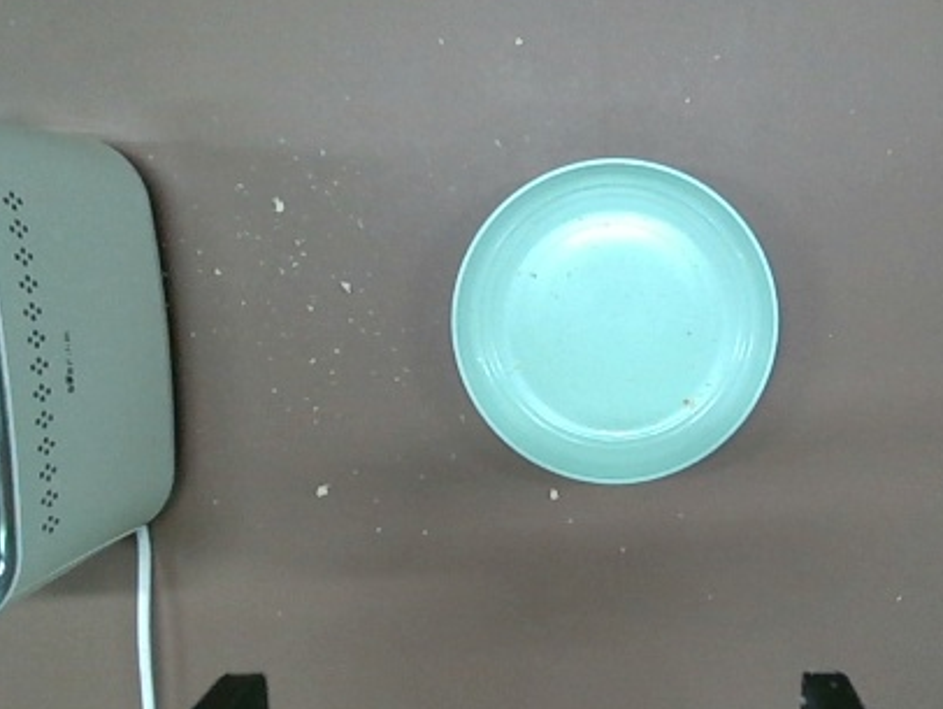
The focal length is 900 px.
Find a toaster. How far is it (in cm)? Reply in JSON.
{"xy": [17, 231], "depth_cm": 42.3}
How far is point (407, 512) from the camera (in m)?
0.589
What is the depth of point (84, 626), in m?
0.600
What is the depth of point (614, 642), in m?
0.597
